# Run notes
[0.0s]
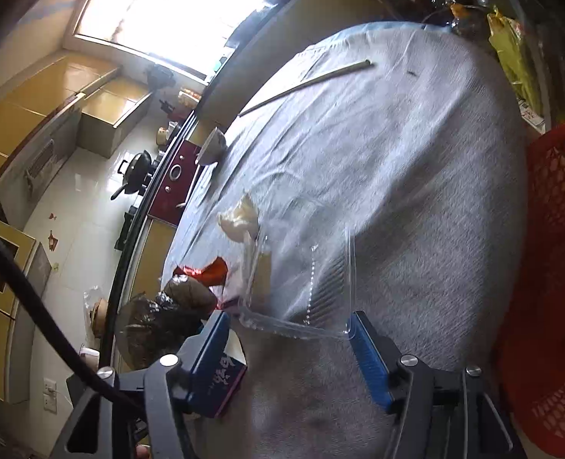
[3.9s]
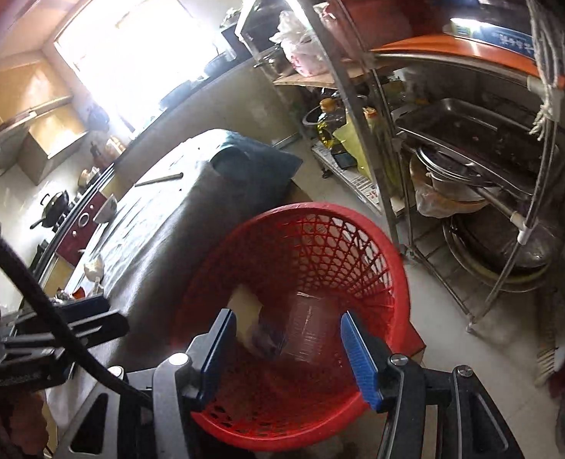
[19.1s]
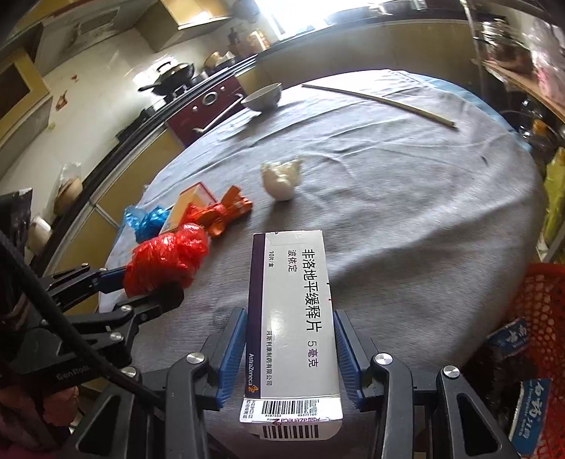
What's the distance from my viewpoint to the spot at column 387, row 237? Its depth is about 17.5 centimetres.
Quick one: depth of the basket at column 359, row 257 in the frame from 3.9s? Close to 22.9 centimetres.
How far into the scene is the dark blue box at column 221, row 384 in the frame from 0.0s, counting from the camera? I'd estimate 17.9 centimetres.
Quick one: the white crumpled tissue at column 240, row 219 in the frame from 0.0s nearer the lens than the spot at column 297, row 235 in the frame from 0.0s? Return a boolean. false
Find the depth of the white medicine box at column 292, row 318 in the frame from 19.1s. It's 11.2 centimetres away.
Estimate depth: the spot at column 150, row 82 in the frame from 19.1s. Approximately 120.5 centimetres.
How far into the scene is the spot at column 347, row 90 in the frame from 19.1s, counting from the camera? Around 44.6 centimetres.
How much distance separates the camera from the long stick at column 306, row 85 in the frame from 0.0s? Close to 34.4 centimetres.
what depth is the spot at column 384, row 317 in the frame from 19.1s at Its depth is about 13.8 centimetres.
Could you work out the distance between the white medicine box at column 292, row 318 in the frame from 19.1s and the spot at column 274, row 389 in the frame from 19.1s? Roughly 3.7 centimetres.
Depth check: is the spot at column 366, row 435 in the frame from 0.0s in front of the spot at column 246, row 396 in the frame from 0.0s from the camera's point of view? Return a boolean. true
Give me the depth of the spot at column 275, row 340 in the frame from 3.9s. The depth is 27.4 centimetres.
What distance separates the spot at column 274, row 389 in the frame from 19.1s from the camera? 8.8 centimetres.
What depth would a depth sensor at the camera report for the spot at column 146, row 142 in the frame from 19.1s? 72.9 centimetres.
